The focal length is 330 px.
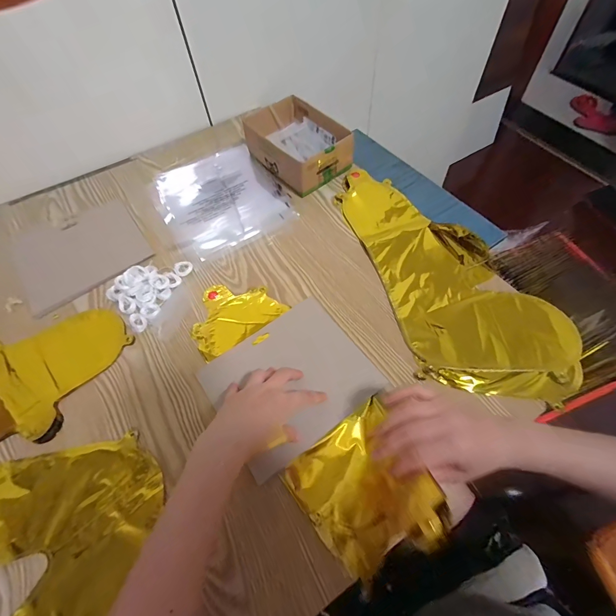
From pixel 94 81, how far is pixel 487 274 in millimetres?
725

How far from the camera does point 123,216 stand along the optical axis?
59.3cm

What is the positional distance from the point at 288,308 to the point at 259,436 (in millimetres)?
198

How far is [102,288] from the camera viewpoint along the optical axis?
51.7cm

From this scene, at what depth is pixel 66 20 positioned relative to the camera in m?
0.506

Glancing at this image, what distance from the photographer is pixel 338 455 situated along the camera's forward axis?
1.205 ft

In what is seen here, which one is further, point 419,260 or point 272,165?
point 272,165

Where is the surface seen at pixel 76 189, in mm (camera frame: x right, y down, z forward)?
(-447, -229, 638)

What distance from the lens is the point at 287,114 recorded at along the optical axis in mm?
659

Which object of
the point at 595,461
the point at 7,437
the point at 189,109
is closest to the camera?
the point at 595,461

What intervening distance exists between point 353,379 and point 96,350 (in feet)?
1.160

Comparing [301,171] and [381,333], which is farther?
[301,171]

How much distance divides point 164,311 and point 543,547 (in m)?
0.812

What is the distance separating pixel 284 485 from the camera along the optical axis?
361 mm

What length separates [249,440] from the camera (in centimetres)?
31.5

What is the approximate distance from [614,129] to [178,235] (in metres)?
2.546

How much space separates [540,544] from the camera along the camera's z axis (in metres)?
0.634

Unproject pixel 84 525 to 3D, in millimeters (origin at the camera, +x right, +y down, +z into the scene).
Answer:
(-238, 232, 352)

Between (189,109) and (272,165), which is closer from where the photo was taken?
(272,165)

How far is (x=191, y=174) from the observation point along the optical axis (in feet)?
2.096

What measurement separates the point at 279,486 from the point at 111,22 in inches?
29.13

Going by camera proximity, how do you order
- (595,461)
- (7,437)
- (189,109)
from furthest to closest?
(189,109) > (7,437) > (595,461)

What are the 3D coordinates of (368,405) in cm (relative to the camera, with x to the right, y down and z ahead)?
(7.3, 11.8, 39.8)
